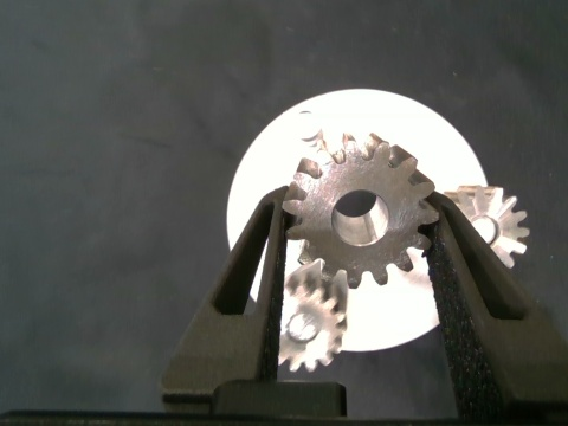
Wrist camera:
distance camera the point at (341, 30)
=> Approximately 200 mm
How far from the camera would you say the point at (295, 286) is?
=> Approximately 184 mm
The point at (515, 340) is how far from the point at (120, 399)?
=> Approximately 228 mm
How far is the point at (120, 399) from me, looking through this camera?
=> Approximately 230 mm
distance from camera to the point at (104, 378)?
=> Approximately 230 mm
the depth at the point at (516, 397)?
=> Approximately 59 mm
